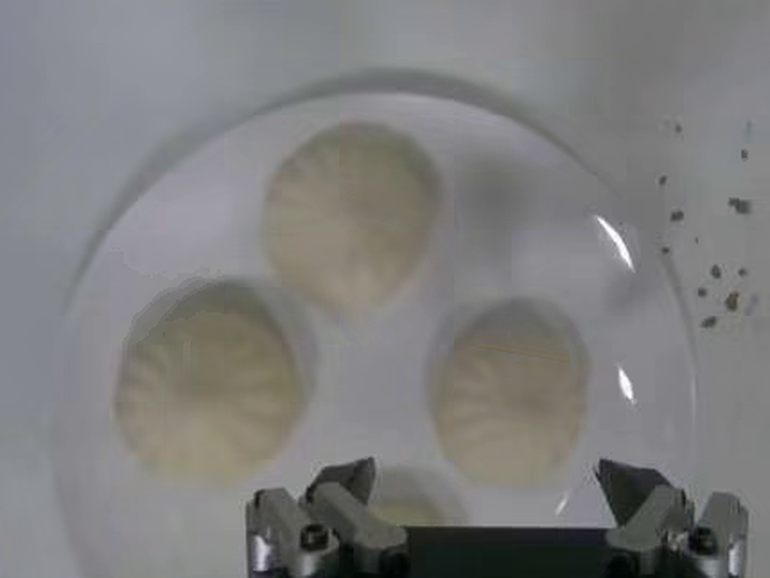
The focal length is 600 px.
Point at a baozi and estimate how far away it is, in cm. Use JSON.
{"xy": [356, 214], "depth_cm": 29.9}
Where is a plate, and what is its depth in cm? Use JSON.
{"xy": [149, 234], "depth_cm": 27.2}
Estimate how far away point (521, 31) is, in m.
0.320
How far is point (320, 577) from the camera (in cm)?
14.2
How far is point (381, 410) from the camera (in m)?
0.311
